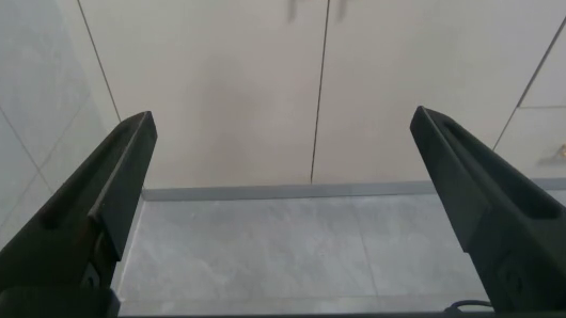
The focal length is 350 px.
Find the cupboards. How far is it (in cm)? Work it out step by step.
Pixel: (229, 58)
Endpoints: (103, 64), (537, 64)
Size in the image = 537 − 103 = 434 px
Physical size ≈ 75.4 cm
Distance from the camera = focal length × physical size ÷ size in the image = 350 × 75.4 ÷ 434 = 60.8 cm
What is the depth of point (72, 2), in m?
0.51
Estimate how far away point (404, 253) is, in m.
0.77
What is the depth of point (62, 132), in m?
0.53
